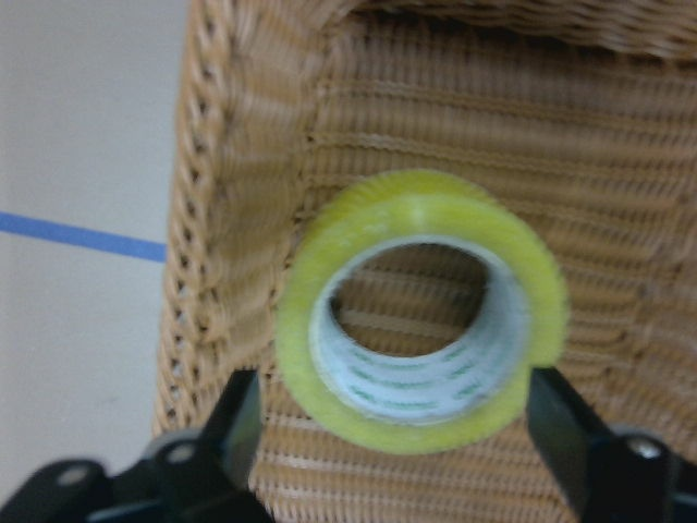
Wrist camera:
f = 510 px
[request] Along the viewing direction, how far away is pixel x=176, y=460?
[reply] 9.9 cm.
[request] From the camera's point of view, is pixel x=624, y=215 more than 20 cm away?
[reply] Yes.
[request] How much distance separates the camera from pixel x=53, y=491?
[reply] 9.0 cm.
